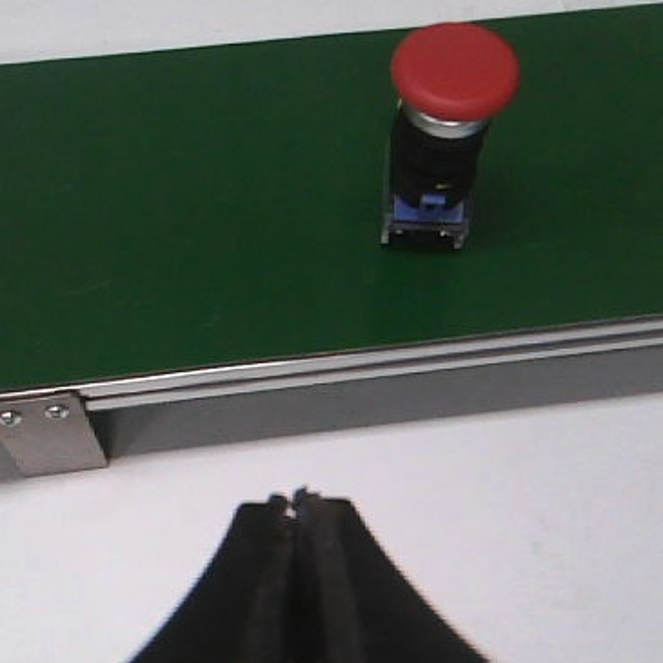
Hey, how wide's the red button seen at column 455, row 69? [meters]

Around 0.037 metres, I'd say.

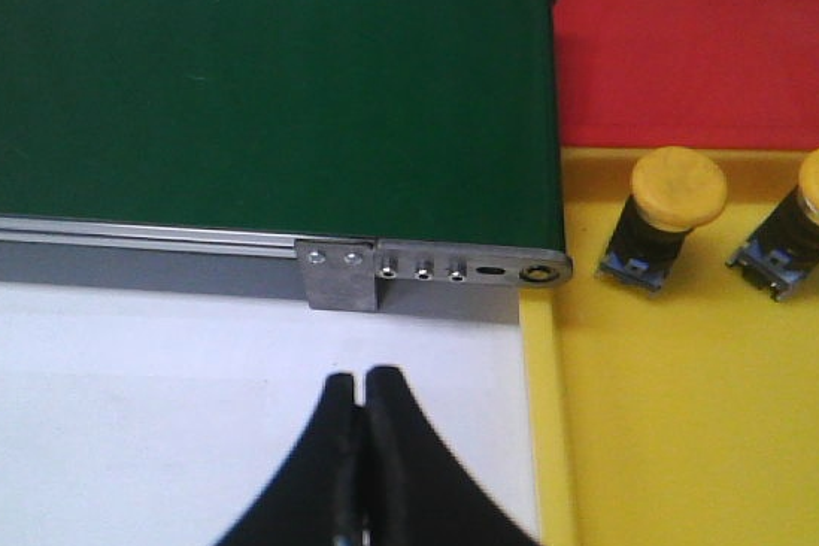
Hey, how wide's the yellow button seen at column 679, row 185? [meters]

Around 0.037 metres, I'd say.

